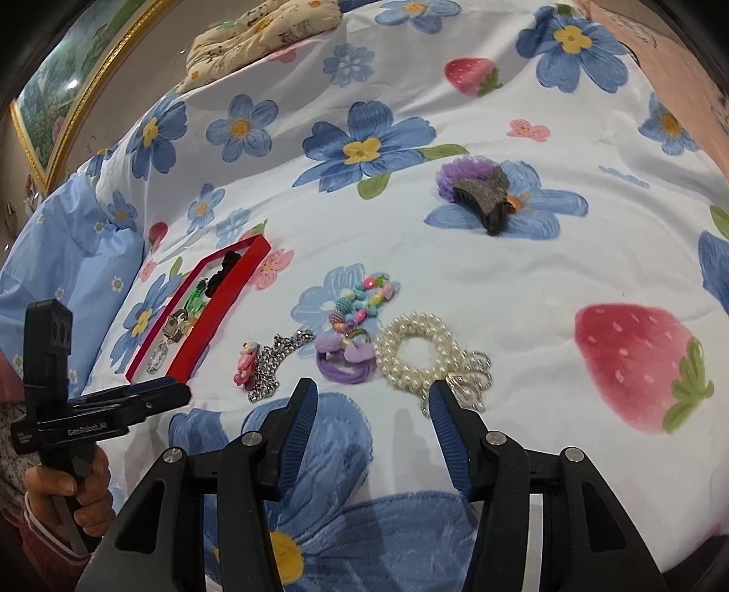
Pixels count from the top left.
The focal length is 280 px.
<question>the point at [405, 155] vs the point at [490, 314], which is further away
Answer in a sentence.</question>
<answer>The point at [405, 155], it's more distant.</answer>
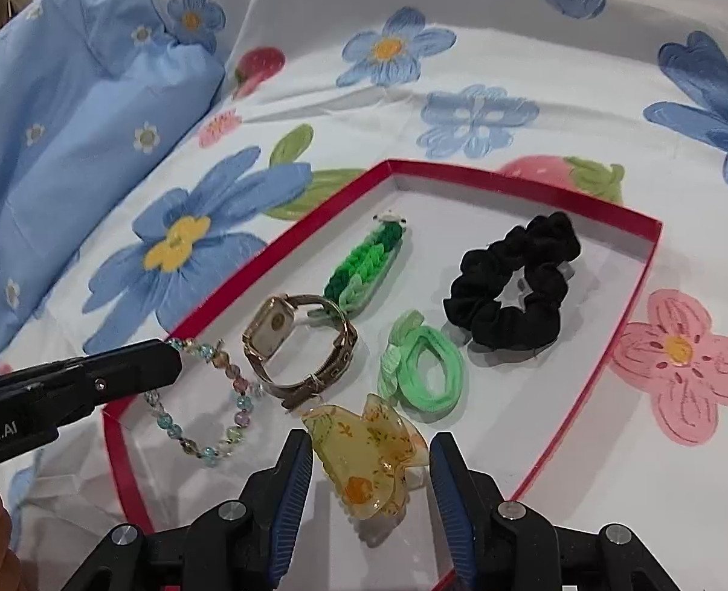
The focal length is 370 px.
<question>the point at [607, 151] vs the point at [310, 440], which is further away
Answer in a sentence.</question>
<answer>The point at [607, 151], it's more distant.</answer>
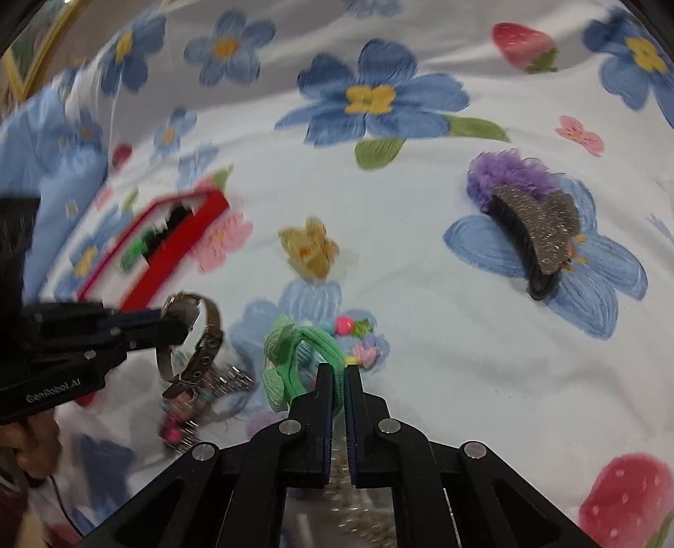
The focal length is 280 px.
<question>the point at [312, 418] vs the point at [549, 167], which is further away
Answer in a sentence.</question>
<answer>The point at [549, 167], it's more distant.</answer>
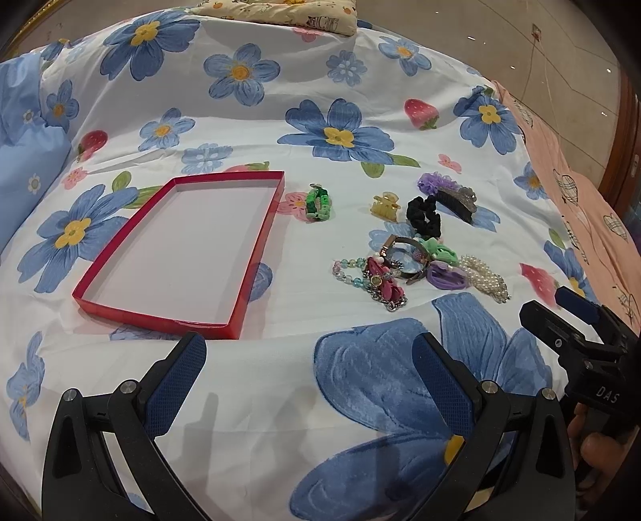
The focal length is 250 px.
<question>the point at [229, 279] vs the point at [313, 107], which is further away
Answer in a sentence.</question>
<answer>The point at [313, 107], it's more distant.</answer>
